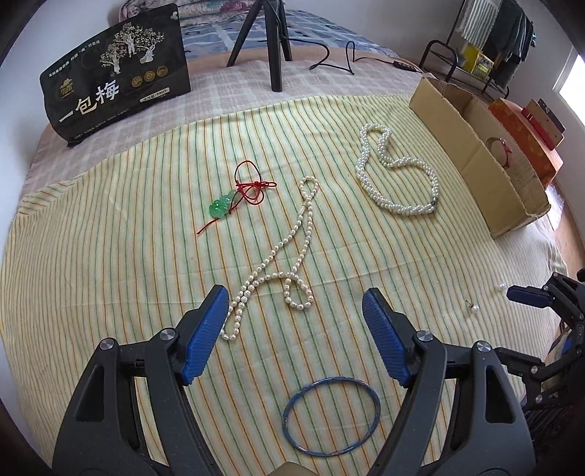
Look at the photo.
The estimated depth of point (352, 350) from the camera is 14 cm.
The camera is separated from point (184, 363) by 6 cm.
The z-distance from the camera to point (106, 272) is 14 cm.
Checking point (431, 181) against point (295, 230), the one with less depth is point (295, 230).
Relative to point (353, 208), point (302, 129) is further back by 4 cm.
